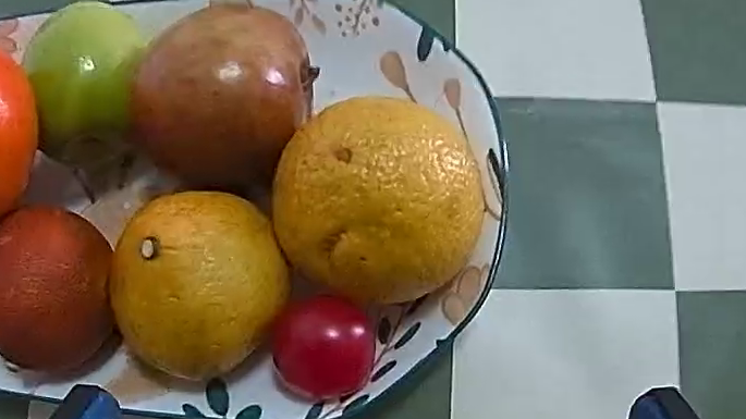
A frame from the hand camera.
Would a gripper starting at the right edge of the image have less or more risk of hitting the brown-red fruit at (223, 95) than one at the left edge? -> less
If a scanner read this picture from top to bottom, which of the small red fruit at (323, 345) or the brown-red fruit at (223, 95) would get scanned first? -> the brown-red fruit
To slide the brown-red fruit at (223, 95) away from the centre of the photo, which side of it should I push, right or left? -> right
